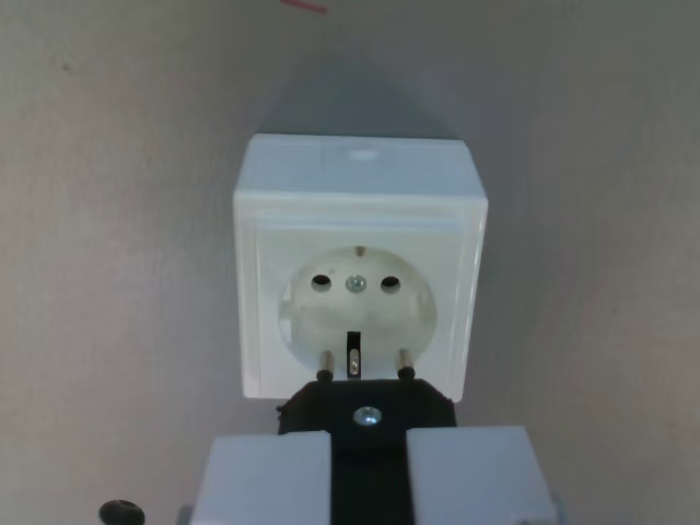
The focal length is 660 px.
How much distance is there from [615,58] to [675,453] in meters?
0.154

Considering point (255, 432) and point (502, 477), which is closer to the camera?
point (502, 477)

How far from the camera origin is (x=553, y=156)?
0.653 feet

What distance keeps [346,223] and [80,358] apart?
0.128 meters

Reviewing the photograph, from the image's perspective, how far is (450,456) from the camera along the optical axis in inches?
4.09

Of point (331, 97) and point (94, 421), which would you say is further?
point (94, 421)

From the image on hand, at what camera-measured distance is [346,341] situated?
0.604 ft

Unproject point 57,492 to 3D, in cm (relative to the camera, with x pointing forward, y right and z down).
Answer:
(26.0, -11.5, 8.7)

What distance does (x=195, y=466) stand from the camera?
254 mm

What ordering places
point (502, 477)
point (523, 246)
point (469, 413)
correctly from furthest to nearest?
point (469, 413) > point (523, 246) > point (502, 477)

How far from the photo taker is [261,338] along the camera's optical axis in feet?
0.552

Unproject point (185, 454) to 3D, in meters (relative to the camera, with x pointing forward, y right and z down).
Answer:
(0.251, -0.063, 0.070)

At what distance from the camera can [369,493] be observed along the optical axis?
0.103 meters

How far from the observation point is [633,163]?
201 mm

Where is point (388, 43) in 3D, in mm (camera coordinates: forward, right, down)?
(183, 10, -62)

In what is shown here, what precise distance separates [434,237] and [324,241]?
0.085 feet

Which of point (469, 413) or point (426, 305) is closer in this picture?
point (426, 305)

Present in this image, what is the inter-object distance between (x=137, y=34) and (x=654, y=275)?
174mm

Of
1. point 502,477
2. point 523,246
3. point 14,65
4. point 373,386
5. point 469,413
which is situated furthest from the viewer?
point 469,413

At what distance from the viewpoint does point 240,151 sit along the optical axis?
0.645 ft

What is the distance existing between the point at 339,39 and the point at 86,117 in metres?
0.076

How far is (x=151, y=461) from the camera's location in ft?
0.828
